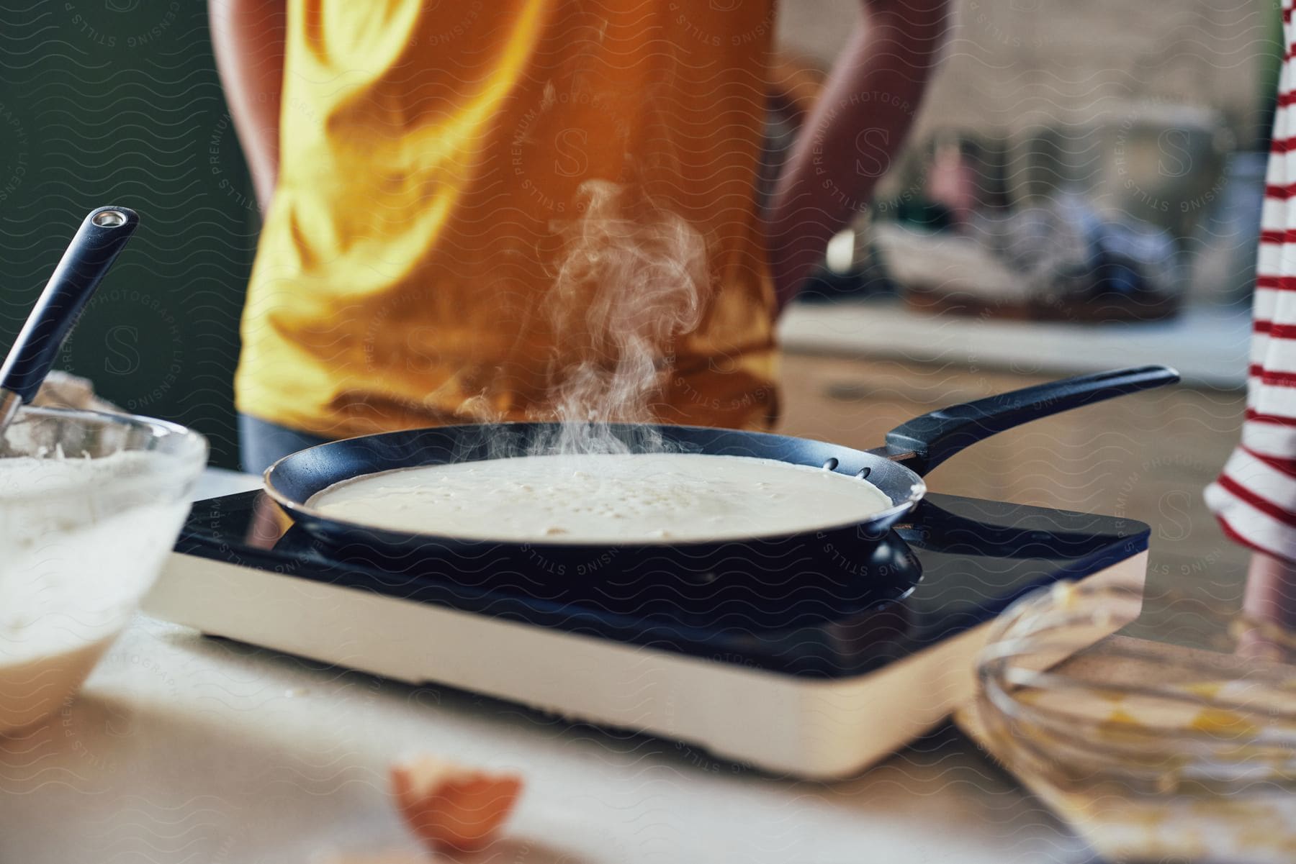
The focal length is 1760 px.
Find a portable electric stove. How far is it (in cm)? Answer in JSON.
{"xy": [649, 639], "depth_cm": 62.1}
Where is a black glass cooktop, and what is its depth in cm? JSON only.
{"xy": [736, 609], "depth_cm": 64.1}
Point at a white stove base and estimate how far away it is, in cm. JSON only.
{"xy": [594, 669], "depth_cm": 63.2}
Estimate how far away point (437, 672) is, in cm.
66.4
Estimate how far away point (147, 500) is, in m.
0.61
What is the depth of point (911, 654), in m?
0.62
